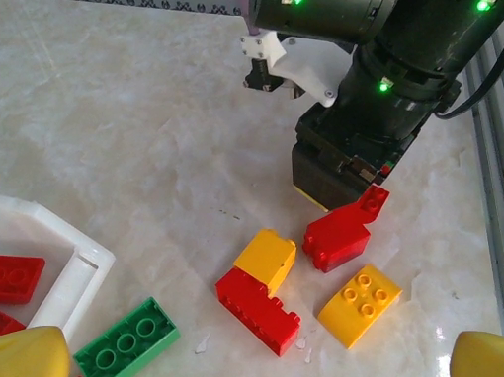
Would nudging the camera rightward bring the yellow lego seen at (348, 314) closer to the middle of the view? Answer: yes
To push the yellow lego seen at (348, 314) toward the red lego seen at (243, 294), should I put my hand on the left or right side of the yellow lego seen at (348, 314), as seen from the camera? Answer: right
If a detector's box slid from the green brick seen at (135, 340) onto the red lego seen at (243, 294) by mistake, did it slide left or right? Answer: right
